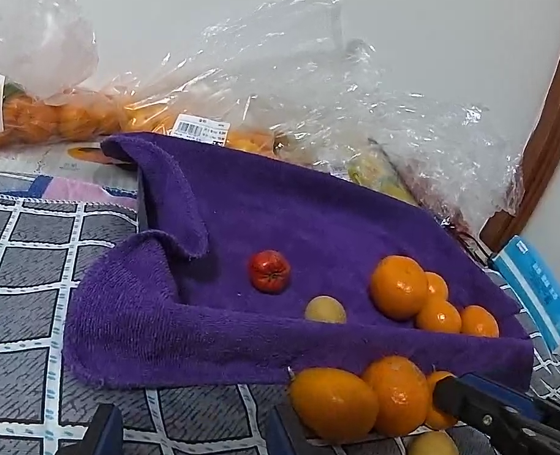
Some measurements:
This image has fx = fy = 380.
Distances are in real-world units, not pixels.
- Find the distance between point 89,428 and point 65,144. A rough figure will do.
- 30 centimetres
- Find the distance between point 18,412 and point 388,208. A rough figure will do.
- 38 centimetres
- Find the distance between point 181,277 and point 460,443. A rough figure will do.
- 20 centimetres
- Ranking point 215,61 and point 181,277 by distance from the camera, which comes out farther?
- point 215,61
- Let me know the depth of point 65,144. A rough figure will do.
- 31 centimetres
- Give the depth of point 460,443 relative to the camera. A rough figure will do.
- 19 centimetres
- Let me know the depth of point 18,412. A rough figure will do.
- 9 centimetres
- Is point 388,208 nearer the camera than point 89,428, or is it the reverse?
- point 89,428
